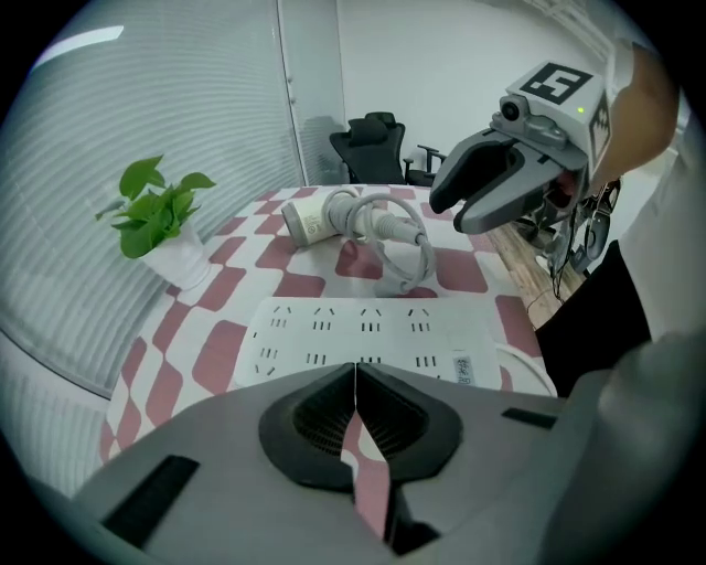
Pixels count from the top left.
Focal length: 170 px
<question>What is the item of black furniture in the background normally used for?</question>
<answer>Sitting on</answer>
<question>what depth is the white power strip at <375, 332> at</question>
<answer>13.5 centimetres.</answer>
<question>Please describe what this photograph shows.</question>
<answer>The photograph shows a gripper's view of a table with a red and white checked covering, on which there are a white power strip, a hair dryer with a coiled cord and a potted green plant, while a second gripper is held up on the right.</answer>
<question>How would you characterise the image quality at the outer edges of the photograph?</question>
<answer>The outer edges are curved and darkened, as is typical of a wide-angle fisheye lens.</answer>
